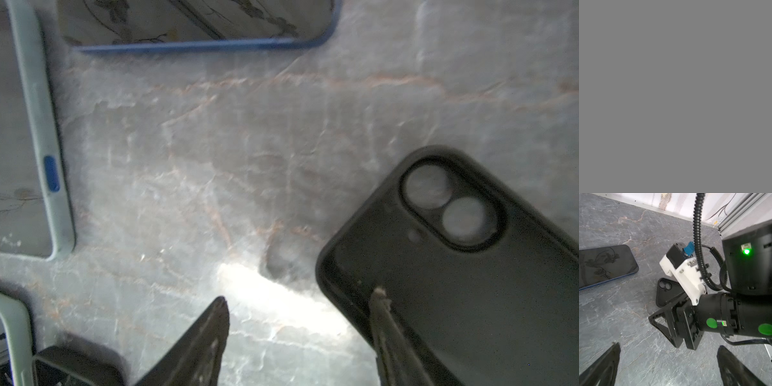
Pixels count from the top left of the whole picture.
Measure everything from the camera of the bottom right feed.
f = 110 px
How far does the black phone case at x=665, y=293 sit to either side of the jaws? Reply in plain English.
The lateral shift required before the jaws line up with the black phone case at x=665, y=293 is 6mm left.
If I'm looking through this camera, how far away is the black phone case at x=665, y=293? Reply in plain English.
The distance from the camera to the black phone case at x=665, y=293 comes out to 286mm.
